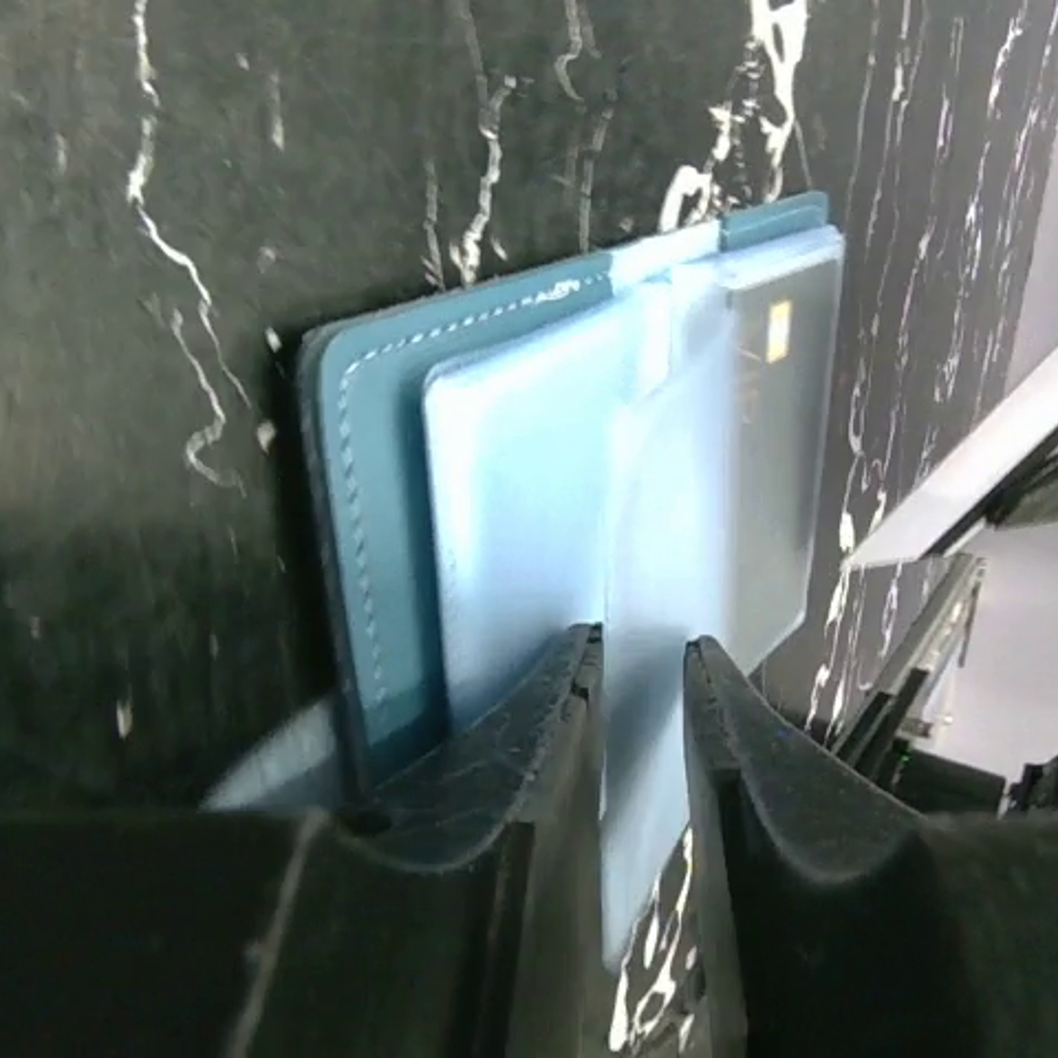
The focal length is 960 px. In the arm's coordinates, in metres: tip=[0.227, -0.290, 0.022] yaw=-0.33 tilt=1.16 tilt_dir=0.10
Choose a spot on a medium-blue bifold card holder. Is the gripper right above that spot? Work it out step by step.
Medium-blue bifold card holder: pixel (565, 419)
Where the gripper would land: (556, 628)
Error right in the image ~ -0.010 m
Error up in the image ~ 0.040 m
Image right, in the arm's axes = (cos(yaw), sin(yaw)) = (cos(-0.33), sin(-0.33)) = (0.946, -0.324)
Image up, in the arm's axes = (-sin(yaw), cos(yaw)) = (0.324, 0.946)
Move = error right * image right + error up * image up = -0.010 * (0.946, -0.324) + 0.040 * (0.324, 0.946) = (0.004, 0.041) m
Target = tip + move = (0.227, -0.290) + (0.004, 0.041) = (0.231, -0.249) m
Length of the move = sqrt(0.004**2 + 0.041**2) = 0.041 m
Lined up (within 0.02 m)? 0.041 >= 0.02, so no
